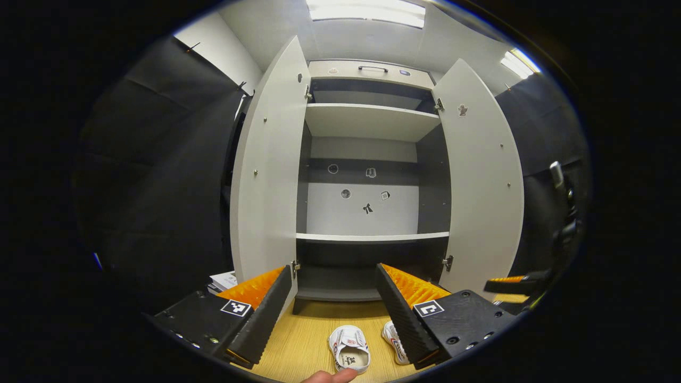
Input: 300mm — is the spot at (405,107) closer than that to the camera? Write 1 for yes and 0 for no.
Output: 0
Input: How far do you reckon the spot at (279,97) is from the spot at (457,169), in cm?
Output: 44.7cm
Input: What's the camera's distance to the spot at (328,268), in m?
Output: 0.588m
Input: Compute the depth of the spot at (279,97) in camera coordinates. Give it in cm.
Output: 24.5cm
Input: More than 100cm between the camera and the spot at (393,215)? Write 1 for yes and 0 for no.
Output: 0
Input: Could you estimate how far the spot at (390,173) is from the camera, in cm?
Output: 67.4cm
